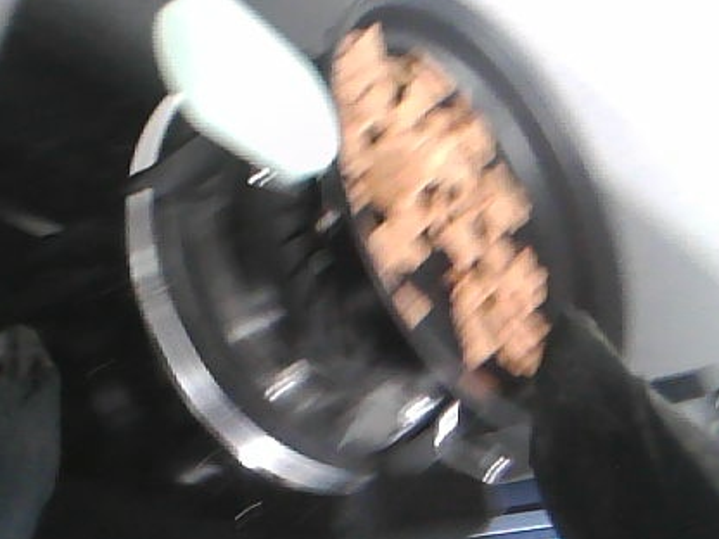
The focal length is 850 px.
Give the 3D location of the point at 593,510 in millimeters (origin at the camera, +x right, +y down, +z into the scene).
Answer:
(25, 26, 96)

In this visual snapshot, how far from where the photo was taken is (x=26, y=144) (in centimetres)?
27.2

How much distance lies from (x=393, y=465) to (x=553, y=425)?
216 millimetres

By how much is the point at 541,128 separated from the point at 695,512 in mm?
296

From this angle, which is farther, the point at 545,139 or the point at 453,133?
the point at 545,139

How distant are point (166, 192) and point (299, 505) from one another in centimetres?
12.1

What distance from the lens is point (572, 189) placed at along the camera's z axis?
1.189 feet

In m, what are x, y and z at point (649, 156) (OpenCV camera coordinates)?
(0.231, -0.091, 0.686)

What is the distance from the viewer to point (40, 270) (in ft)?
0.859

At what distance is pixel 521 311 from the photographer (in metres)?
0.326

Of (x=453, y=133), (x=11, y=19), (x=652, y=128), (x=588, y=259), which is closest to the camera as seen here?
(x=11, y=19)

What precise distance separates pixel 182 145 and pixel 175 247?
42 millimetres

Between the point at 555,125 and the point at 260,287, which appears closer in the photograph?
the point at 260,287

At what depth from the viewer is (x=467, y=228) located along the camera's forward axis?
1.035 ft

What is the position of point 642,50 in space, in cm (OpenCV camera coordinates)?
(20.1, -15.6, 60.7)

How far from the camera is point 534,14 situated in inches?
22.89

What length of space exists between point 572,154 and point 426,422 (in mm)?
134

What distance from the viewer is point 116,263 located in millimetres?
283

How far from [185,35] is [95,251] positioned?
5.05 inches

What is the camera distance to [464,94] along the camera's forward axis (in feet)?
1.136

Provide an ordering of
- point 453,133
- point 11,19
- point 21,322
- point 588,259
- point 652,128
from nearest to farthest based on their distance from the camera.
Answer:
point 21,322 → point 11,19 → point 453,133 → point 588,259 → point 652,128

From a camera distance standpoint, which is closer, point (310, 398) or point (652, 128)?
point (310, 398)

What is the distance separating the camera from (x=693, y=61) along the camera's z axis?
61.3cm
